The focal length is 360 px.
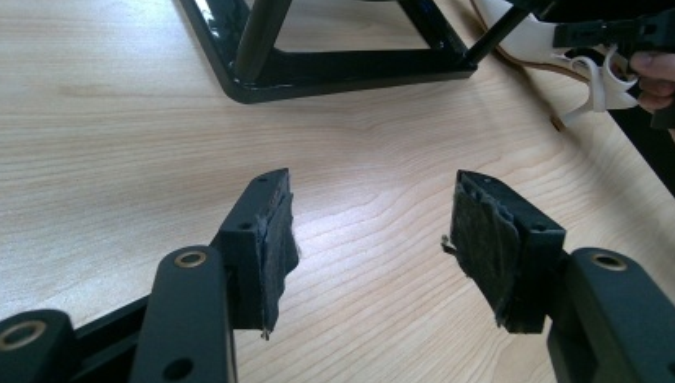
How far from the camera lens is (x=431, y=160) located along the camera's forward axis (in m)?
0.271

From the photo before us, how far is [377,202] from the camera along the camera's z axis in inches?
8.86

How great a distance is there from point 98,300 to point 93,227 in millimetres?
31

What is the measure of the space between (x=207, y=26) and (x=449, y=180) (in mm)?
196

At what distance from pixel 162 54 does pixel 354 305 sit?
0.580ft

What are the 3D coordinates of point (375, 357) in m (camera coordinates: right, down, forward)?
(0.019, 0.083, 0.177)

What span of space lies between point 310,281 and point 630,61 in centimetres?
36.9

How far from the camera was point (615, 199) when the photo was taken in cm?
39.4

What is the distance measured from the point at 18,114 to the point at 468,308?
0.253 meters

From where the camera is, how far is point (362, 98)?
267 mm

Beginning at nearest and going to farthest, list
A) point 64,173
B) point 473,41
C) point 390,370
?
1. point 64,173
2. point 390,370
3. point 473,41

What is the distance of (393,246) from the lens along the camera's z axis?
0.706 ft

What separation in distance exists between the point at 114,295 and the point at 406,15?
352 mm

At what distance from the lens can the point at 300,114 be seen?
23.0 cm

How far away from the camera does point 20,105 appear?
0.154 metres

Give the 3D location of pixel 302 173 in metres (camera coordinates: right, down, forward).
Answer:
(-0.021, -0.010, 0.209)

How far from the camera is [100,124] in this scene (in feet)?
0.547

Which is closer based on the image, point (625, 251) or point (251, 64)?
point (251, 64)

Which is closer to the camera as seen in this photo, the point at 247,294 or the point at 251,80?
the point at 247,294

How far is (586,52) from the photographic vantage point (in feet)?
1.211

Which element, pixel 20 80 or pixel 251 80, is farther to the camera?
pixel 251 80

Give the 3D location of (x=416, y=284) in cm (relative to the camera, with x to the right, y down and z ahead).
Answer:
(4.7, 5.5, 21.0)

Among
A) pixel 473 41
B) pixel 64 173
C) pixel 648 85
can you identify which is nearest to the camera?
pixel 64 173
